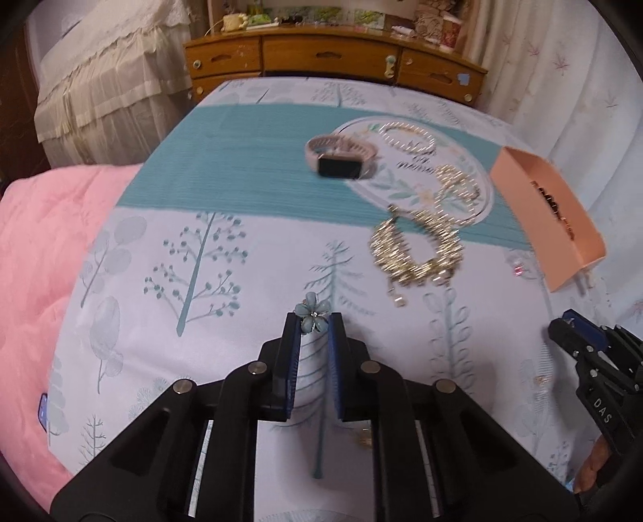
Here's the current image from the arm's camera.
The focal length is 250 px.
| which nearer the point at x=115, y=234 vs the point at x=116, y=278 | The point at x=116, y=278 |
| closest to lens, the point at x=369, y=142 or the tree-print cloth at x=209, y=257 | The tree-print cloth at x=209, y=257 |
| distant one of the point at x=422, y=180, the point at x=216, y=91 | The point at x=216, y=91 |
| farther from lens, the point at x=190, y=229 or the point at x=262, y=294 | The point at x=190, y=229 |
